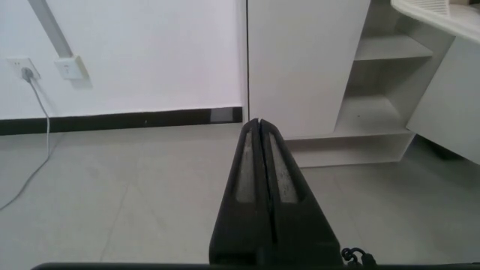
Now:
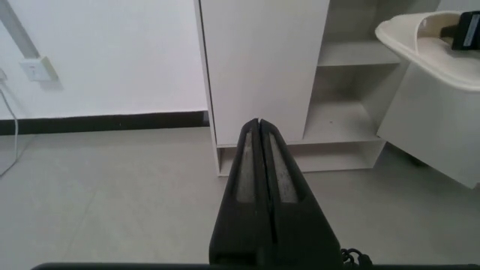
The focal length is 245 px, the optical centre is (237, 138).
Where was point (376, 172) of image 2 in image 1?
[403, 166]
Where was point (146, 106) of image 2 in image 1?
[173, 103]
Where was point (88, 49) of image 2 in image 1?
[120, 47]
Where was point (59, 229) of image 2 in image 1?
[97, 222]
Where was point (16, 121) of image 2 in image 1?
[48, 119]
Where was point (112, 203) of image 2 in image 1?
[146, 198]
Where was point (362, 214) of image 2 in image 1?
[393, 206]
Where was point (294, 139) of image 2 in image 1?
[325, 133]
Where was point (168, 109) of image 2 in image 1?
[194, 106]
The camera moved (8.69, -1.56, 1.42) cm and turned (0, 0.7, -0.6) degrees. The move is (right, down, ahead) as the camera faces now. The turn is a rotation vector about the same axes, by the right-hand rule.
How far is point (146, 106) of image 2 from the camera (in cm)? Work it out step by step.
Match in image 1: (173, 103)
Lens distortion: small
With the camera's turn undone = (173, 103) rotated by (0, -0.7, 0.6) degrees = (170, 102)
Disparity in x = 170 - 146 = 24 px
Pixels from centre = 170 - 237 = -67 px
Depth = (focal length × move right - pixels from centre × move ahead) / disparity = (245 × 8.69 - (-67) × 1.42) / 24 = (2129.05 - (-95.14)) / 24 = 2224.19 / 24 = 92.7 cm
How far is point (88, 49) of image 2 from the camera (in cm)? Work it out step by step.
Match in image 1: (120, 47)
Lens distortion: small
With the camera's turn undone = (120, 47) rotated by (0, -0.7, 0.6) degrees = (117, 45)
Disparity in x = 117 - 88 = 29 px
Pixels from centre = 117 - 237 = -120 px
Depth = (focal length × move right - pixels from centre × move ahead) / disparity = (245 × 8.69 - (-120) × 1.42) / 29 = (2129.05 - (-170.4)) / 29 = 2299.45 / 29 = 79.3 cm
